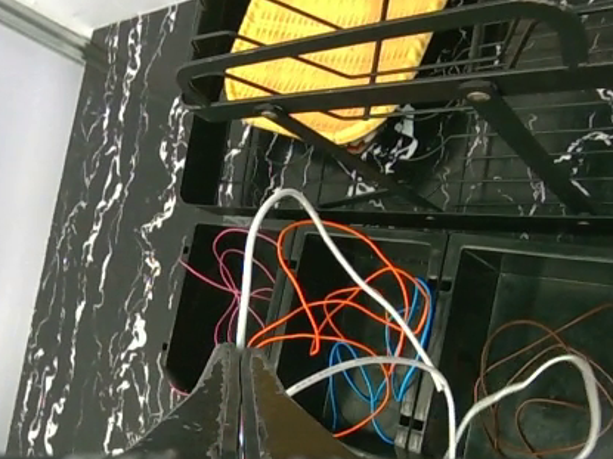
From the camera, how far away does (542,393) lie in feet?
1.298

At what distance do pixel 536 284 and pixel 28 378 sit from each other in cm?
65.5

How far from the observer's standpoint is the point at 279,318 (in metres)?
0.436

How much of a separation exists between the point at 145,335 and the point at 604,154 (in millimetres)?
471

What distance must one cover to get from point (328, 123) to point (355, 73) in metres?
0.046

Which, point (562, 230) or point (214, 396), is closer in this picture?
point (214, 396)

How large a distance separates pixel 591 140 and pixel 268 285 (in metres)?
0.259

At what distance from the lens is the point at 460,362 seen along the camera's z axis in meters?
0.388

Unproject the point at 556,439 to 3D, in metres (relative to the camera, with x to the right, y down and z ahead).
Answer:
(0.163, 0.138, 0.383)

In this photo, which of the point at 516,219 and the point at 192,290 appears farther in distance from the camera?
the point at 192,290

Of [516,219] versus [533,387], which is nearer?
[516,219]

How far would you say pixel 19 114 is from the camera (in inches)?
31.97

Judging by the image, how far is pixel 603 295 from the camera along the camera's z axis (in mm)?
390

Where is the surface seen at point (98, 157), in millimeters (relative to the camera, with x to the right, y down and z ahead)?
(-279, -97, 762)

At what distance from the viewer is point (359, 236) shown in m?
0.412

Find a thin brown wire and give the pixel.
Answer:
(535, 328)

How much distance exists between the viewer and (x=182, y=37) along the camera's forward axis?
2.349ft

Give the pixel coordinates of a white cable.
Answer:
(247, 273)

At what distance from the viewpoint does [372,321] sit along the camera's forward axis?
1.481ft
